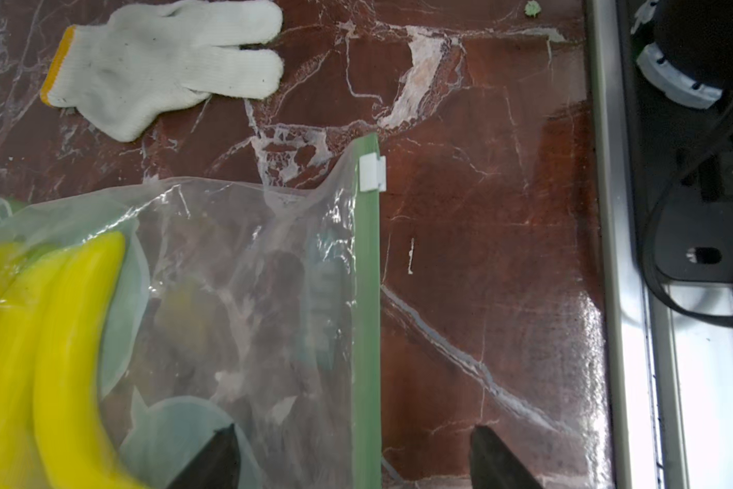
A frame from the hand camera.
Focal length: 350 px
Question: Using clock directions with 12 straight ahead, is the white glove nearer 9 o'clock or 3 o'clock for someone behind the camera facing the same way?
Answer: 9 o'clock

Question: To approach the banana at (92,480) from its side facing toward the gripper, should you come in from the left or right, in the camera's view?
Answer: right

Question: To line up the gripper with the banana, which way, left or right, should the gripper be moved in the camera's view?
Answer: left

